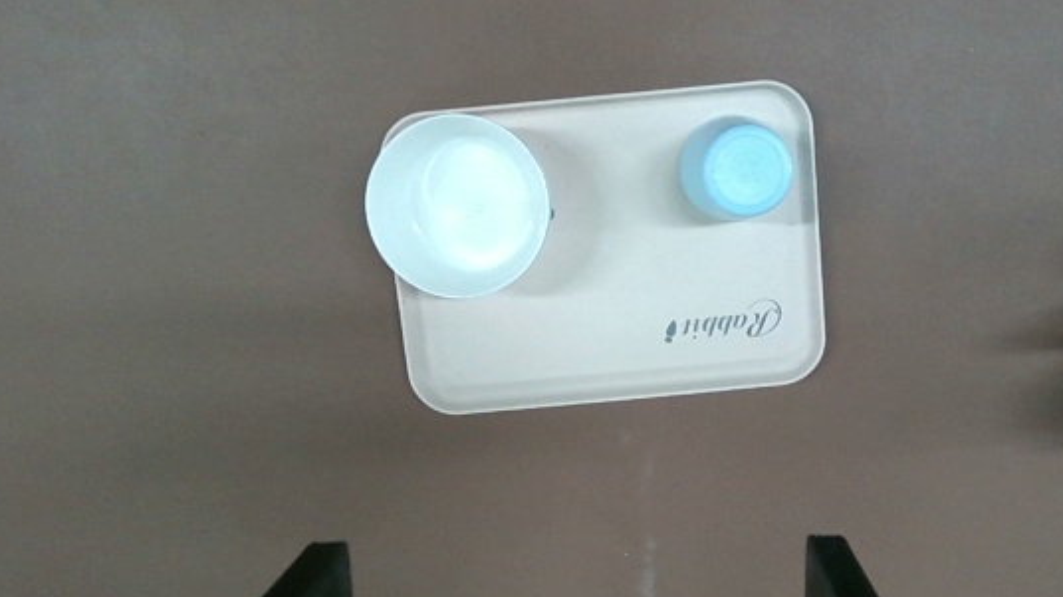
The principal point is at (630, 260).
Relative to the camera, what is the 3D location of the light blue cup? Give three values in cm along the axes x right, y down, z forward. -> (6.4, -5.3, 46.2)
